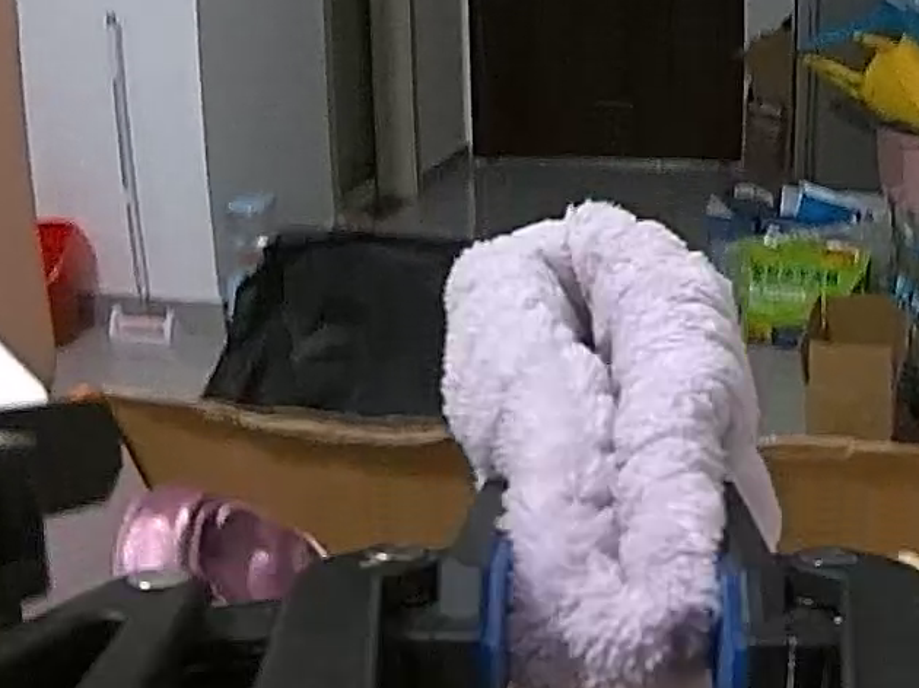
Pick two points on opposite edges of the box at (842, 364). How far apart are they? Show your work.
Actual span ≈ 18.0 cm
Edge pixels: (803, 361), (900, 369)
Span in pixels = √((900 - 803)² + (369 - 361)²) = 97 px
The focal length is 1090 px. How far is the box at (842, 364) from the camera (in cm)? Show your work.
Depth = focal length × actual span / span in pixels = 1090 × 18.0 / 97 = 202.3 cm
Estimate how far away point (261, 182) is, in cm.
296.5
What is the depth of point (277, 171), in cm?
307.2
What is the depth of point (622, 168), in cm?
477.1
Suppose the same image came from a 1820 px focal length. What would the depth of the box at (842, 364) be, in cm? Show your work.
Depth = focal length × actual span / span in pixels = 1820 × 18.0 / 97 = 337.7 cm
